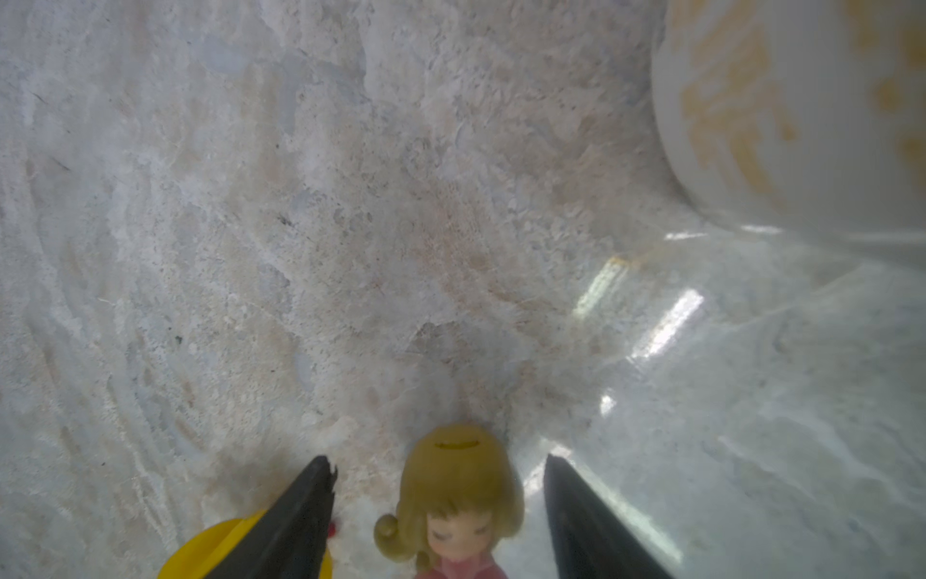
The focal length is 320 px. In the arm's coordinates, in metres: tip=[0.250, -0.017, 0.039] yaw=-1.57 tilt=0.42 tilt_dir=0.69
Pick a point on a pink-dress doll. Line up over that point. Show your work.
Pink-dress doll: pixel (454, 505)
Going straight down, the gripper lands at: (434, 473)
Error right in the picture ≈ 0.007 m
Error up in the picture ≈ -0.004 m
Picture right, in the arm's axes = (cos(yaw), sin(yaw)) = (cos(-1.57), sin(-1.57)) = (0.001, -1.000)
Picture up, in the arm's axes = (-sin(yaw), cos(yaw)) = (1.000, 0.001)
Move = error right × picture right + error up × picture up = 0.007 × (0.001, -1.000) + (-0.004) × (1.000, 0.001) = (-0.004, -0.007) m
New position = tip + move = (0.250, -0.017) + (-0.004, -0.007) = (0.246, -0.024) m
Distance to move = √((-0.004)² + (-0.007)²) = 0.008 m
Lined up already (within 0.02 m)? 0.008 < 0.02, so yes
